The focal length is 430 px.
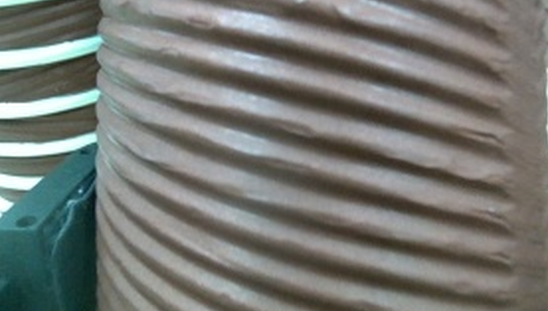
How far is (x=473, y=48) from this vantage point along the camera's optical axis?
54 mm

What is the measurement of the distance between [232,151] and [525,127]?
3.9 centimetres

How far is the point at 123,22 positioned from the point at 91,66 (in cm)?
6.0

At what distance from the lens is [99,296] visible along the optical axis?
7.1 centimetres

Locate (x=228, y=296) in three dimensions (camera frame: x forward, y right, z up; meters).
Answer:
(0.056, -0.006, -0.018)

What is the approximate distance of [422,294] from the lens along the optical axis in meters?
0.06

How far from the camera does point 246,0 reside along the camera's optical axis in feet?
0.17

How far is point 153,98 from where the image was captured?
5.8 centimetres

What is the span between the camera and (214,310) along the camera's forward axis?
0.185ft

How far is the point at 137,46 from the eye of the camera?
0.192ft

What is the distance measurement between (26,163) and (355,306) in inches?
4.39

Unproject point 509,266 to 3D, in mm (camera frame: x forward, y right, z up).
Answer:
(57, 30, -14)

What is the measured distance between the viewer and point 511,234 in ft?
0.18

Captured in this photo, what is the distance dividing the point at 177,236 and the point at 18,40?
0.08 m

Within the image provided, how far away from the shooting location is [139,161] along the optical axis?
6.0 cm

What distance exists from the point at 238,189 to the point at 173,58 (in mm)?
19

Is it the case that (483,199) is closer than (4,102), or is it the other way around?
(483,199)

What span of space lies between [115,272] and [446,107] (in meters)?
0.05

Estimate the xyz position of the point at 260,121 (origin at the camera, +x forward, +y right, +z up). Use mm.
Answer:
(53, -2, 4)

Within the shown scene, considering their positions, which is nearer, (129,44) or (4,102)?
(129,44)

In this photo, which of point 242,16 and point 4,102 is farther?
point 4,102
